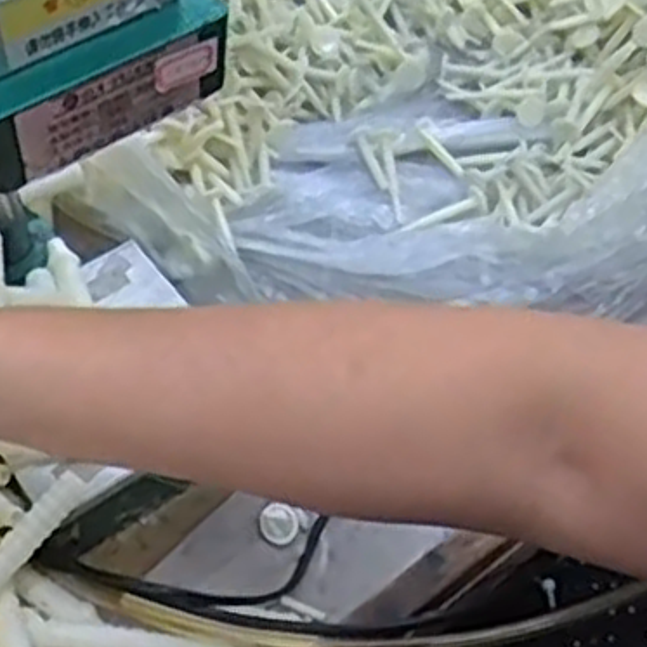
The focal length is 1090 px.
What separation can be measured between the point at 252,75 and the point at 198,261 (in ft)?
0.44

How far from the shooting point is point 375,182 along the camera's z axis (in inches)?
26.48

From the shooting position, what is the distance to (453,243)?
62.6 cm

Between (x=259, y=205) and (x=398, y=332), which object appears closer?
(x=398, y=332)

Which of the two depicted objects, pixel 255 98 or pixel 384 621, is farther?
pixel 255 98

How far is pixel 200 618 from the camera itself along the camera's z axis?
1.645ft

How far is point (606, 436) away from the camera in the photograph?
0.35 meters

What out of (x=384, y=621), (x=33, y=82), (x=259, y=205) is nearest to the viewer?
(x=33, y=82)

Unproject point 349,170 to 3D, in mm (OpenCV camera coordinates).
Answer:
(16, -95, 677)

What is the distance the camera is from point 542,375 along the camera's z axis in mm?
358

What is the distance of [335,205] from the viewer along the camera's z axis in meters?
0.66

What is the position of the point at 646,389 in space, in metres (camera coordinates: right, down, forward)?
(0.099, 0.020, 0.340)

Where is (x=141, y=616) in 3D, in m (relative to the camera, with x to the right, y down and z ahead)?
(-0.084, 0.134, 0.505)

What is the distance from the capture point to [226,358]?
365 mm

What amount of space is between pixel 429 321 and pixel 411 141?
32.8 centimetres

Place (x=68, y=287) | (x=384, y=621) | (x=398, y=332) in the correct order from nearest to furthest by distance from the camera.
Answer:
(x=398, y=332) < (x=384, y=621) < (x=68, y=287)

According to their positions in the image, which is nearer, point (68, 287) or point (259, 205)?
point (68, 287)

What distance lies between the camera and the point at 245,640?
496 millimetres

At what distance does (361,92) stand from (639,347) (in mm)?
393

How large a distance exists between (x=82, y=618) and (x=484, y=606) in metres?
0.19

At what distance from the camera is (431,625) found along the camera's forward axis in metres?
0.50

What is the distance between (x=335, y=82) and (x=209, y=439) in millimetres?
383

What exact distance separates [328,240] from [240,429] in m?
0.29
